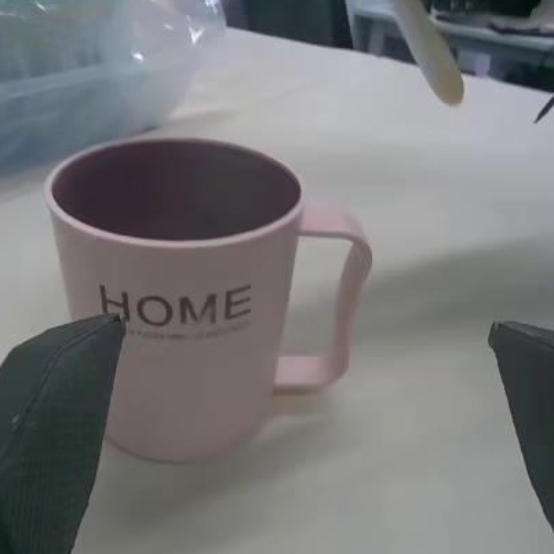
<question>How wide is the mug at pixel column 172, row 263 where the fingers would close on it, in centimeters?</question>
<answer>~9.9 centimeters</answer>
